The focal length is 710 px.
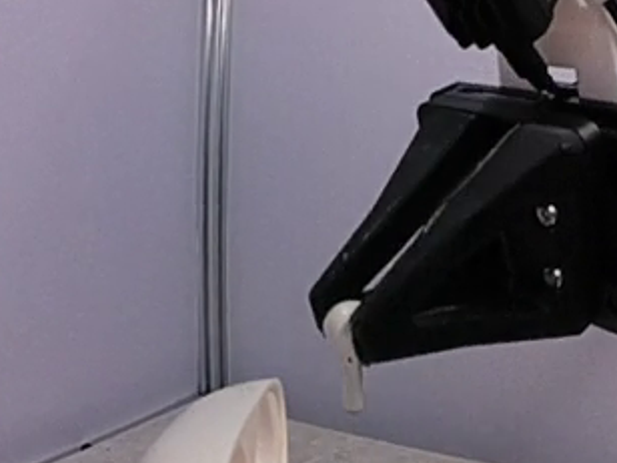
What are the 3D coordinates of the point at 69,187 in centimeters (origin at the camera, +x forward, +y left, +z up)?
(77.2, 27.1, 5.2)

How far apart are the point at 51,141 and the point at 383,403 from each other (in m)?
0.517

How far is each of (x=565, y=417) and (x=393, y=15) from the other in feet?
1.721

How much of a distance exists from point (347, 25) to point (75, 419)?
586 millimetres

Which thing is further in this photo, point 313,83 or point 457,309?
point 313,83

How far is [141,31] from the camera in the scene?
2.772ft

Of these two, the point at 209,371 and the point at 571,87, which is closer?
the point at 571,87

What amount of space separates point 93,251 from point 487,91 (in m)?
0.670

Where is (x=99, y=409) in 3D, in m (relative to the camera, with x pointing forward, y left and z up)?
(0.827, 0.260, -0.215)

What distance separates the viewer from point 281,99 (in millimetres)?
924

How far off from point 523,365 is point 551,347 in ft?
0.133

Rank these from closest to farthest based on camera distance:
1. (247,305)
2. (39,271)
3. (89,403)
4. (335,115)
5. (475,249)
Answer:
(475,249) < (39,271) < (89,403) < (335,115) < (247,305)

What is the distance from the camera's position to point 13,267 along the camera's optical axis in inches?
27.98

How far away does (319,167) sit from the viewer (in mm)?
905

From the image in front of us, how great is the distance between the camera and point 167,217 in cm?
92.1

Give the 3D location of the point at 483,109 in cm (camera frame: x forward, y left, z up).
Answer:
(21.0, -5.3, 3.8)

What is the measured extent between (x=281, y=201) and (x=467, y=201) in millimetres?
758

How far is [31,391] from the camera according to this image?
73.4 cm

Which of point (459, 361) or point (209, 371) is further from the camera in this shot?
point (209, 371)

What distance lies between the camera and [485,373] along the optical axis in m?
0.818

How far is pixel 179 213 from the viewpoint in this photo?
3.083ft

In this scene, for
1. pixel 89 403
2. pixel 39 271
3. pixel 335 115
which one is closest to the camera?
pixel 39 271

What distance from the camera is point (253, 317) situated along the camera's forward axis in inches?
38.60
